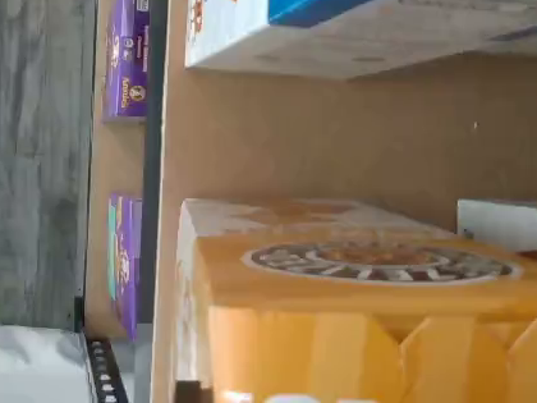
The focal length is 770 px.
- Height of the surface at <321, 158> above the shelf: 0 cm
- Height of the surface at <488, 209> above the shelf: 3 cm
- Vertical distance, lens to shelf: 33 cm
